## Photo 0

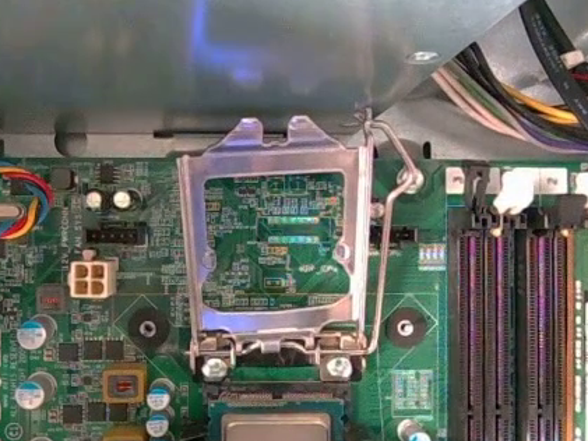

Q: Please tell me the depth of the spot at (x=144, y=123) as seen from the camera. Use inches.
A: About 6.0 in
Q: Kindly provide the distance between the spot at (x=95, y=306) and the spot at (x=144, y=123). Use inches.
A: About 2.1 in
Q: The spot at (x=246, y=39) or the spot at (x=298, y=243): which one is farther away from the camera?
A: The spot at (x=298, y=243)
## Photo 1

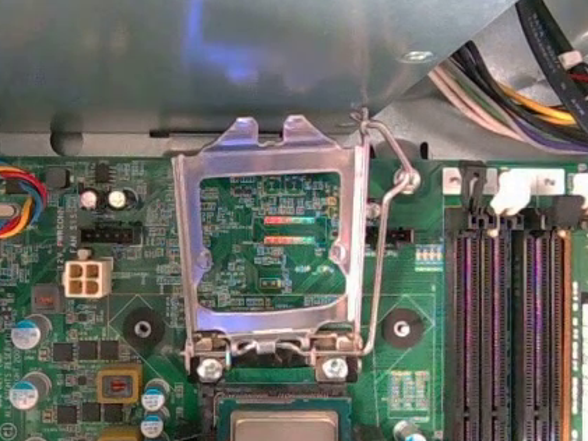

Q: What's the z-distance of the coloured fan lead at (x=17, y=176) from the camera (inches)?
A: About 4.9 in
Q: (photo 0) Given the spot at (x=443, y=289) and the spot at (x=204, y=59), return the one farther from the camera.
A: The spot at (x=443, y=289)
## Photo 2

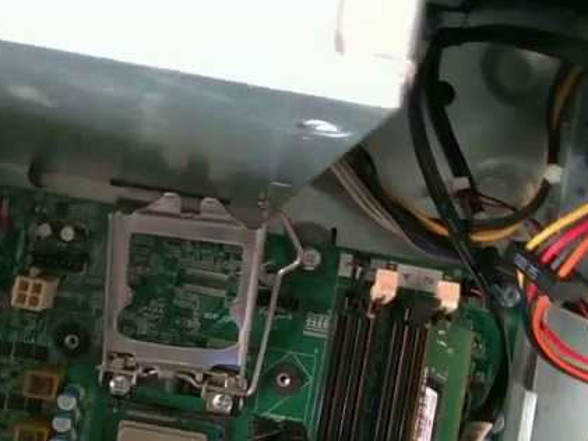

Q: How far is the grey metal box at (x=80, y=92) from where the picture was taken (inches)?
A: About 2.8 in
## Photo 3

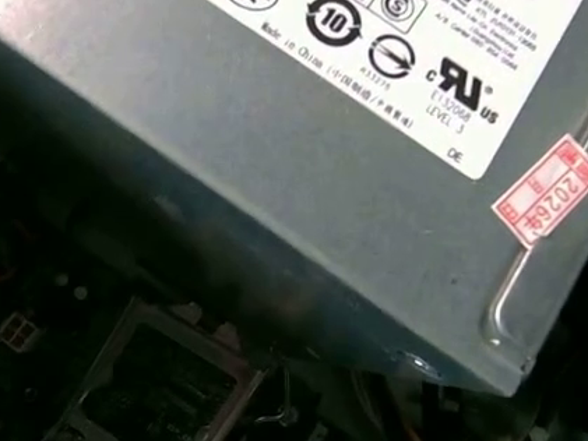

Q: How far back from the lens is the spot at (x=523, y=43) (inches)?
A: About 2.9 in
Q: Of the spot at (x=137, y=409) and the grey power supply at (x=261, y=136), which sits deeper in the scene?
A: The spot at (x=137, y=409)
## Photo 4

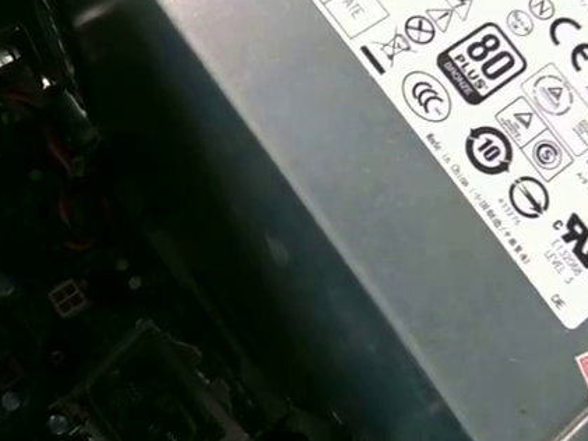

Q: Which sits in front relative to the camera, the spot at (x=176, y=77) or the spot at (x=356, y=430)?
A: The spot at (x=176, y=77)
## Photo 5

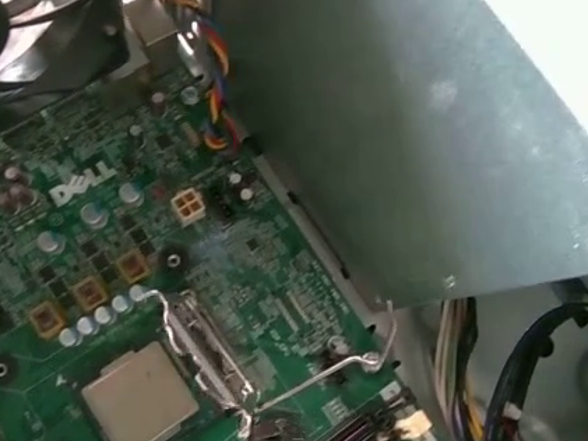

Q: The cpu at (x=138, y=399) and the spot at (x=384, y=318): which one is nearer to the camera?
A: The cpu at (x=138, y=399)
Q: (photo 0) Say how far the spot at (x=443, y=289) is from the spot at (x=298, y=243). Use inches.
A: About 1.8 in
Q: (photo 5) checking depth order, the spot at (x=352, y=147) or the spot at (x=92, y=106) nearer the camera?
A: The spot at (x=352, y=147)
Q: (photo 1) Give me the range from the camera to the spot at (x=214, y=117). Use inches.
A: About 5.8 in
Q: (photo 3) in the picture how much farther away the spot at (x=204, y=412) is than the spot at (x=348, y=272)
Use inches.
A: About 5.0 in
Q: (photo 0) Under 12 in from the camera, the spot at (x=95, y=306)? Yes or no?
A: Yes
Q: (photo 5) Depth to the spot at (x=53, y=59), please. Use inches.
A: About 6.4 in
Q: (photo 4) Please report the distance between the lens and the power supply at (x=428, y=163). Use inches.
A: About 3.0 in
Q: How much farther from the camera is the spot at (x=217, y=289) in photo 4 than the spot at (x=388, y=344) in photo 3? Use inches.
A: 4.8 in
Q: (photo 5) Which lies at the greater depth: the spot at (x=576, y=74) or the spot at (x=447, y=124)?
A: The spot at (x=447, y=124)
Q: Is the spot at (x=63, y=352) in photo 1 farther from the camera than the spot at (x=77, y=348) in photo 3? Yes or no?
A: No
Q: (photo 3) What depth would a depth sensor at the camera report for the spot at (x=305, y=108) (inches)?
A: About 2.6 in
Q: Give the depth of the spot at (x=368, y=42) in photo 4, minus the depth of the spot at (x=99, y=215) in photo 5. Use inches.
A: -5.1 in
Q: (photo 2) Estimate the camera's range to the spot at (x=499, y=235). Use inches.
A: About 7.6 in
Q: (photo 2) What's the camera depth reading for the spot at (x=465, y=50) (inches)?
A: About 8.7 in
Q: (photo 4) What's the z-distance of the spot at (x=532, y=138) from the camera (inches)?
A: About 3.1 in
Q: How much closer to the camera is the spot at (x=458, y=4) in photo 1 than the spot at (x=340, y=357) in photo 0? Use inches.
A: 3.4 in
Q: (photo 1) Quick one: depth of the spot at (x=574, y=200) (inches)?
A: About 5.9 in
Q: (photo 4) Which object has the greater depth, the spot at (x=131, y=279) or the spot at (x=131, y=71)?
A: The spot at (x=131, y=279)
